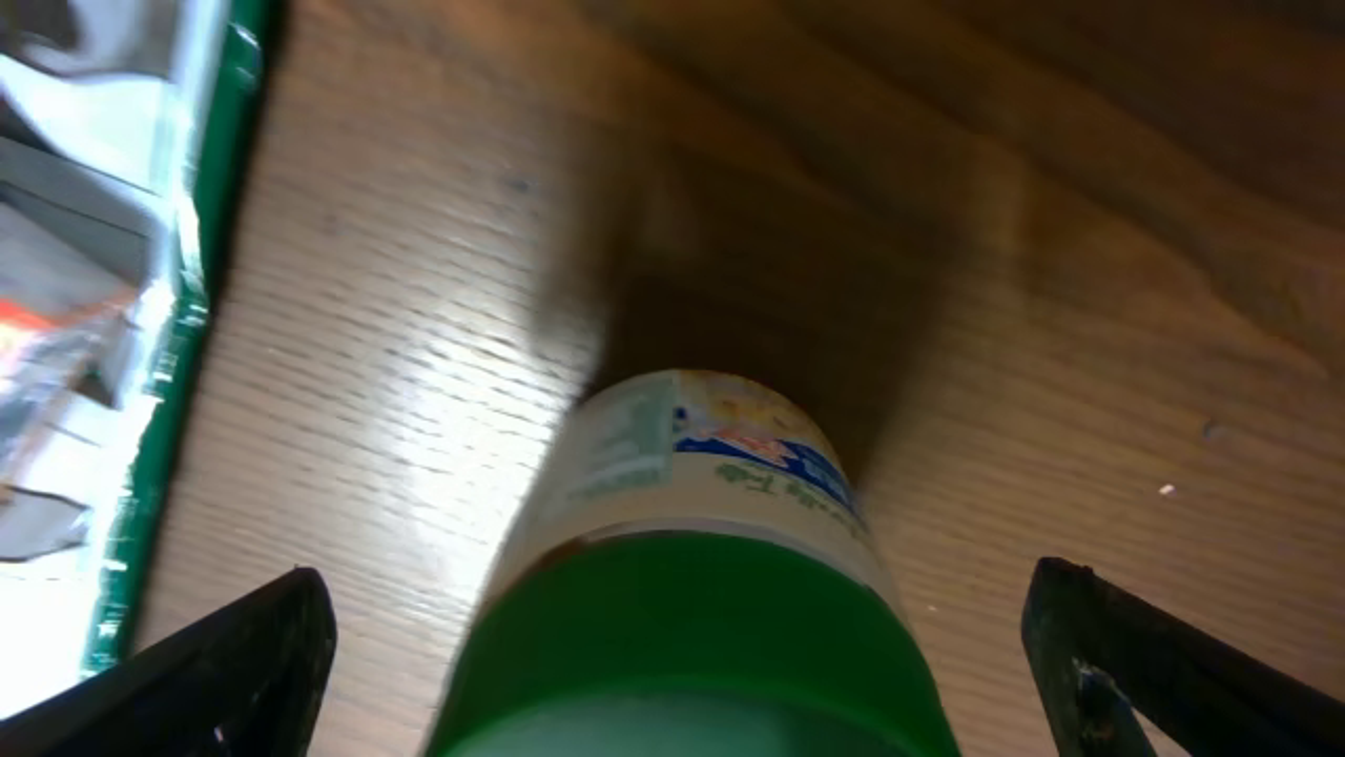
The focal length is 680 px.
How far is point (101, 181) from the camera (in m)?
0.118
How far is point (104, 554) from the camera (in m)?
0.149
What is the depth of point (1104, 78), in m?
0.119
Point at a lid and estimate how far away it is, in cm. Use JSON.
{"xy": [684, 642], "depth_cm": 6.5}
